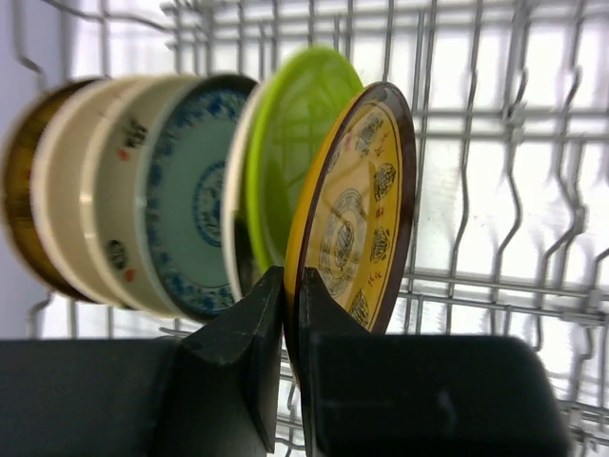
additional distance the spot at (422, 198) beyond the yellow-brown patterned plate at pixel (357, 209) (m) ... 0.076
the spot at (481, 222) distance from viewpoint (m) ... 0.261
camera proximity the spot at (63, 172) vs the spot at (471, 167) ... spot at (63, 172)
